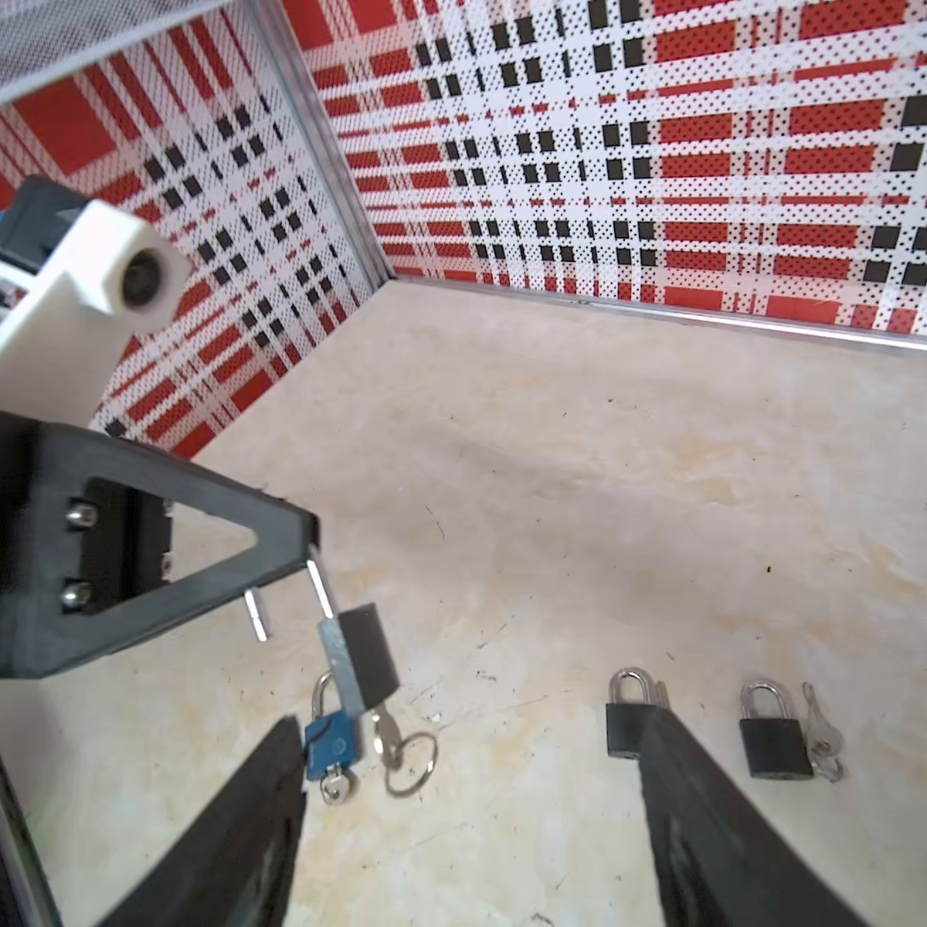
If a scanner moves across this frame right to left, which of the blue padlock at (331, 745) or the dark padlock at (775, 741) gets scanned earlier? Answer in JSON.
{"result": "the dark padlock"}
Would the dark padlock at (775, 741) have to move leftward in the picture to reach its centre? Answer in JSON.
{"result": "yes"}
